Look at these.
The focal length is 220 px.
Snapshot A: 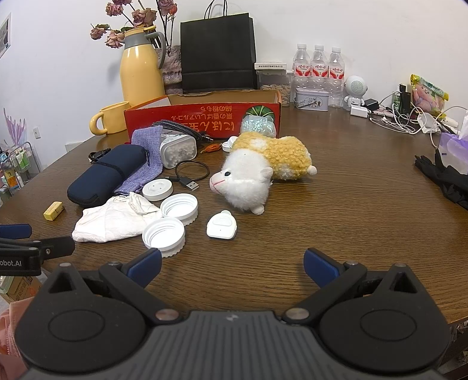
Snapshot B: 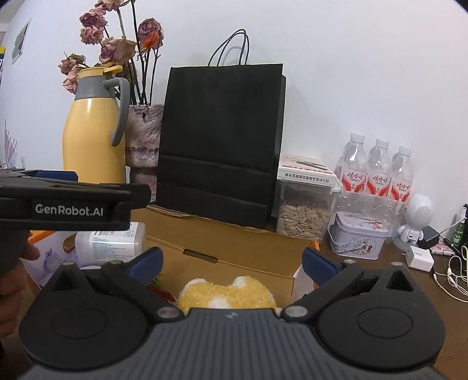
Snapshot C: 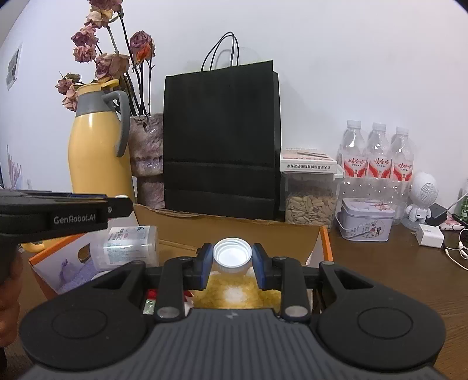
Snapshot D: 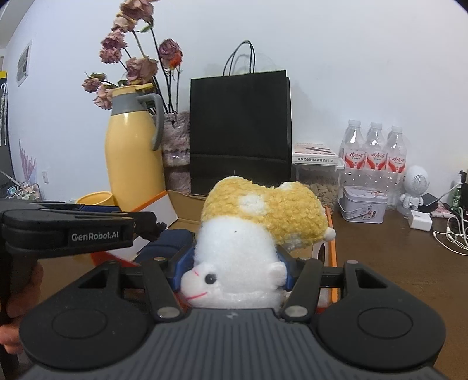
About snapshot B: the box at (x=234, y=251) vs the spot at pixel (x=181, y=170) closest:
the box at (x=234, y=251)
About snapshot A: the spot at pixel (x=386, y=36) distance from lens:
53.2 cm
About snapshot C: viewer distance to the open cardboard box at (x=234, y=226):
31.8 cm
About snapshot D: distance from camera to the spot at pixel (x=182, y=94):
61.7 cm
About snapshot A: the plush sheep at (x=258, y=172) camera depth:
22.7 cm
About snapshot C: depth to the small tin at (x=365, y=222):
35.2 cm
